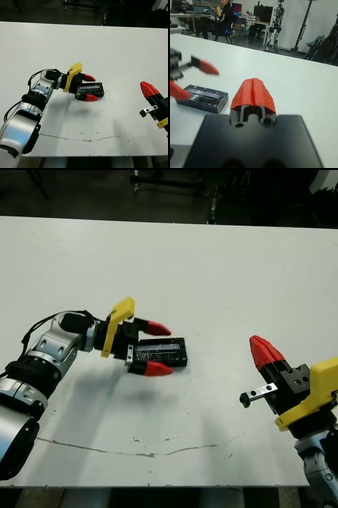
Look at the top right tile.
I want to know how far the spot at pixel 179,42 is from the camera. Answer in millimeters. The depth is 654 millimeters.
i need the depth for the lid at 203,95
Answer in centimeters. The depth is 25.8 centimeters.
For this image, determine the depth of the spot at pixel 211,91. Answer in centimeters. The camera is 27.2 centimeters from the spot at pixel 211,91.
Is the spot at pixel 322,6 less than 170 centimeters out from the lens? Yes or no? No
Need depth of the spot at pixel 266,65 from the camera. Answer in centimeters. The spot at pixel 266,65 sits about 51.4 centimeters away.
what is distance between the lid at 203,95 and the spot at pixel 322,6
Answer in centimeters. ~356.3 centimeters
